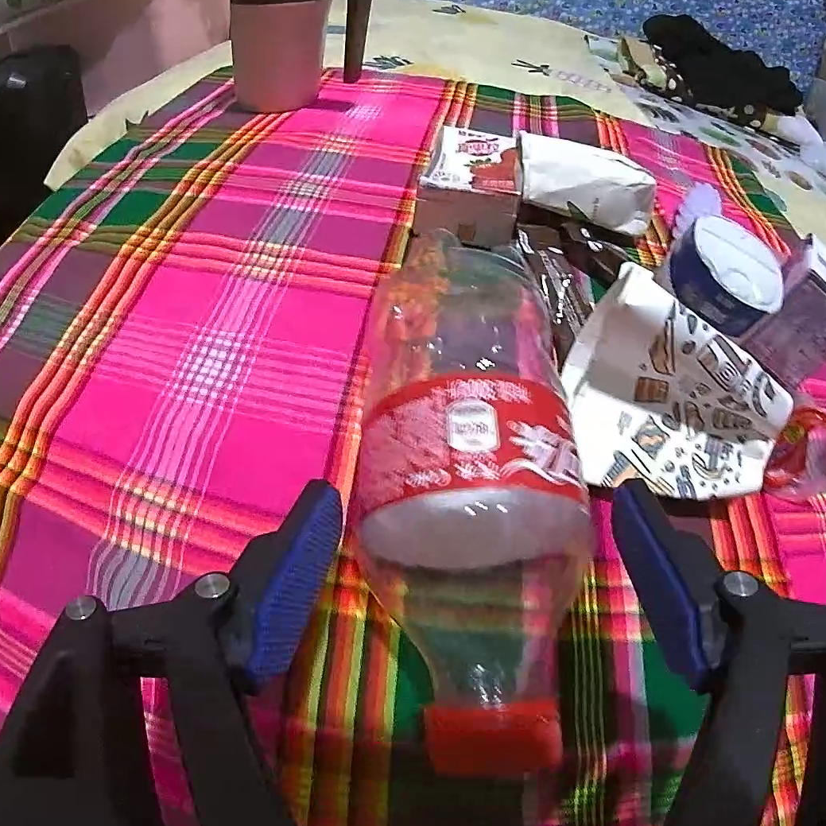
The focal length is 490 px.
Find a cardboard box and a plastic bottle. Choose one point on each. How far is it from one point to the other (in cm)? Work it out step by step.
Cardboard box: at (470, 182), depth ~ 23.4 cm
Plastic bottle: at (470, 520), depth ~ 9.4 cm
Gap across the image ~ 12.0 cm
Depth gap = 23.4 - 9.4 = 14.0 cm
Total distance = sqrt(gap across the image**2 + depth gap**2) = sqrt(12.0**2 + 14.0**2) = 18.4 cm
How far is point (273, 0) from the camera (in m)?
0.26
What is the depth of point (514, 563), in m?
0.09
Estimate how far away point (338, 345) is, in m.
0.19
